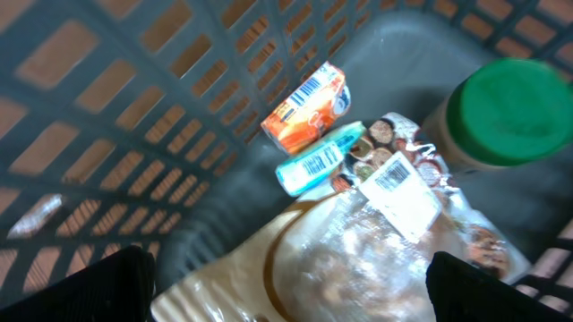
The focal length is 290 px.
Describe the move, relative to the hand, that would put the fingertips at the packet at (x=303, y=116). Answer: I'd say 1.3 centimetres right, 0.5 centimetres up and 14.7 centimetres forward.
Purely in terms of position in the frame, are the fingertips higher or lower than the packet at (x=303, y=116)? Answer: In the frame, the fingertips appear lower than the packet at (x=303, y=116).
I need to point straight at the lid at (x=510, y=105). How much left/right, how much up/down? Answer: 13.8 centimetres right and 2.5 centimetres up.
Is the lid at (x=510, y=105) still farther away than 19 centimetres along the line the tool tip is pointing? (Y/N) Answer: N
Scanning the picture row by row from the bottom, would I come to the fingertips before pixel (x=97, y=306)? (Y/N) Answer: N.
